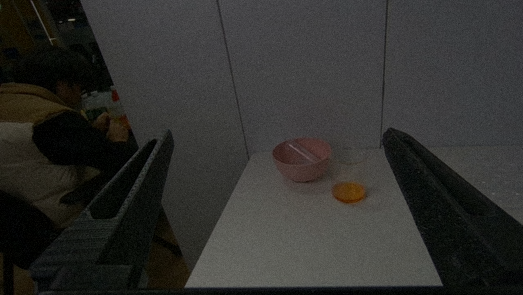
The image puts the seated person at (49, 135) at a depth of 0.846 m.
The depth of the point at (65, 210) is 0.912 m.
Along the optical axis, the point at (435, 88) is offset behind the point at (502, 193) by 0.129 m.
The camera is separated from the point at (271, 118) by 0.789 m.
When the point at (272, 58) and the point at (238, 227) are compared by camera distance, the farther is the point at (272, 58).
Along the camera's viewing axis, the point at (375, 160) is 0.692 m out.
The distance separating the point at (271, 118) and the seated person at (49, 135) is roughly 0.720 m.
